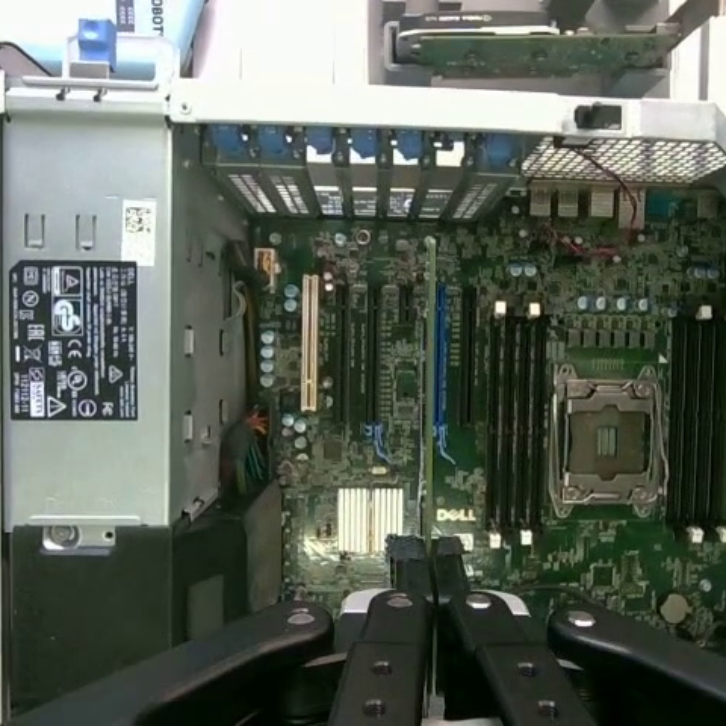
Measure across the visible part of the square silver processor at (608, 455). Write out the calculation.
Real size ≈ 8.3 cm
Edges: (608, 380), (608, 504)
Apparent size = 504 - 380 = 124 px
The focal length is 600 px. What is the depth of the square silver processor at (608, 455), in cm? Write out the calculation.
Distance from the camera = focal length · real size / apparent size = 600 · 8.3 / 124 = 40.2 cm
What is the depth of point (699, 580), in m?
0.408
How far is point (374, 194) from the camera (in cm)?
32.8
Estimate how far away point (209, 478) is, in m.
0.302
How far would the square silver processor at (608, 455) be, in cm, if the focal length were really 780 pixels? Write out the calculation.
Distance from the camera = focal length · real size / apparent size = 780 · 8.3 / 124 = 52.2 cm
